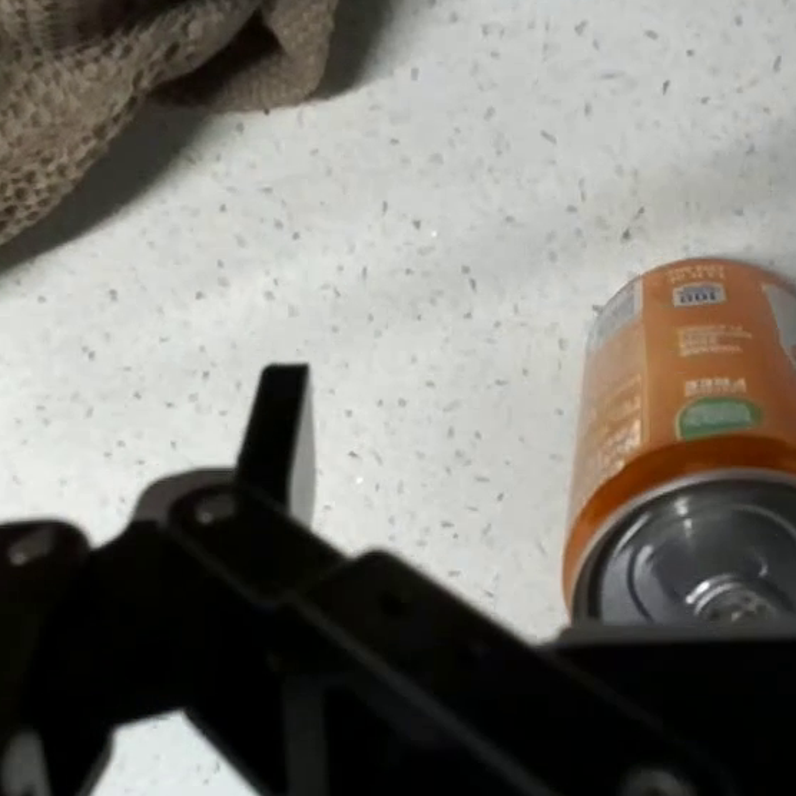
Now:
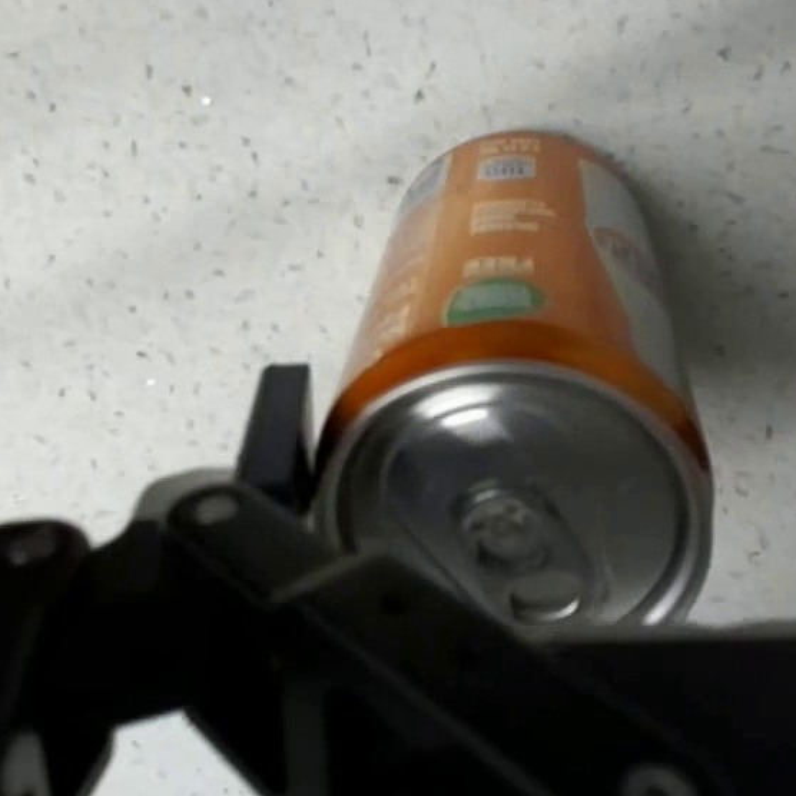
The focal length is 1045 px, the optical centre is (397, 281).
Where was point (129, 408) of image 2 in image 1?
[337, 503]
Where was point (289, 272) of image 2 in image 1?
[496, 386]
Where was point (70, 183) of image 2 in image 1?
[305, 301]
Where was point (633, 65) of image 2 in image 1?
out of view
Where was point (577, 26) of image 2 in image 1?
[775, 179]
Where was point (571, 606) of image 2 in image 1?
out of view
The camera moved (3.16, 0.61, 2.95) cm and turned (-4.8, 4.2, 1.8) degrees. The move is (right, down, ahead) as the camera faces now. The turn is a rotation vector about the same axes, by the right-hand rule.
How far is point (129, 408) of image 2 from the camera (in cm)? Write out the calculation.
Match in image 1: (337, 503)
Lens distortion: small
With the camera's turn undone = (337, 503) rotated by (4.8, -4.2, -1.8) degrees = (267, 417)
Shift in x = 267 - 129 = 138 px
Pixels from centre = 267 - 397 = -130 px
Depth = (focal length · move right - pixels from centre · move ahead) / shift = (1045 · 3.16 - (-130) · 2.95) / 138 = (3302.2 - (-383.5)) / 138 = 3685.7 / 138 = 26.7 cm
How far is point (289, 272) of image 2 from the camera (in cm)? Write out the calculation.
Match in image 1: (496, 386)
Lens distortion: small
With the camera's turn undone = (496, 386) rotated by (4.8, -4.2, -1.8) degrees = (421, 296)
Shift in x = 421 - 289 = 132 px
Pixels from centre = 421 - 397 = 24 px
Depth = (focal length · move right - pixels from centre · move ahead) / shift = (1045 · 3.16 - 24 · 2.95) / 132 = (3302.2 - 70.8) / 132 = 3231.4 / 132 = 24.5 cm
